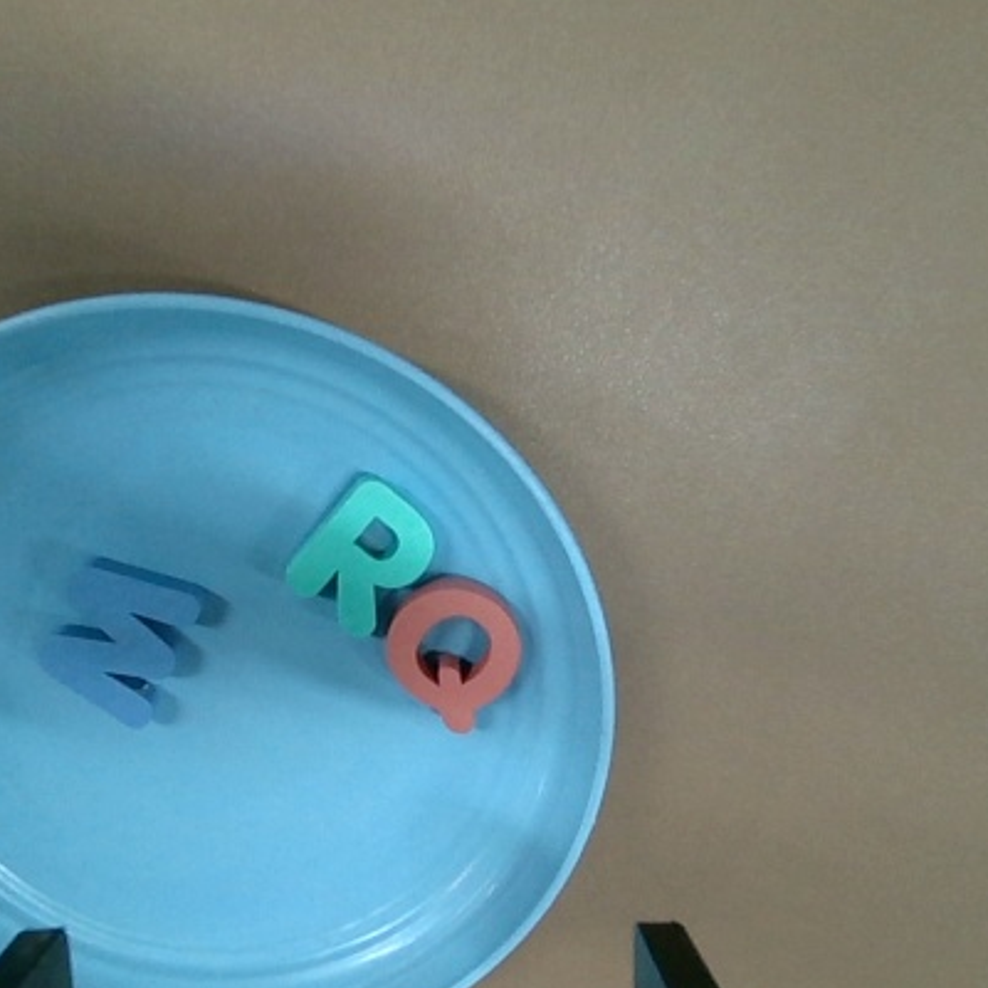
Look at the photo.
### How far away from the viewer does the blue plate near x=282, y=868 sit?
I'd say 256 mm.

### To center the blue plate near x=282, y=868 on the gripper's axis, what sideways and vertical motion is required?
Go 25 mm left and 26 mm down.

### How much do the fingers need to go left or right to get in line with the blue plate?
It comes to 25 mm left.

